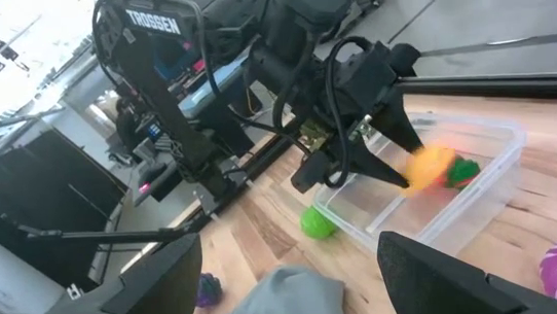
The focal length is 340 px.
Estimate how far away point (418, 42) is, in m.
2.916
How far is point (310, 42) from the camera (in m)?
0.295
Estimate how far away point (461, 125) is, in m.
0.363
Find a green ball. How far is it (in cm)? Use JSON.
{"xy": [318, 228], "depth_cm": 43.7}
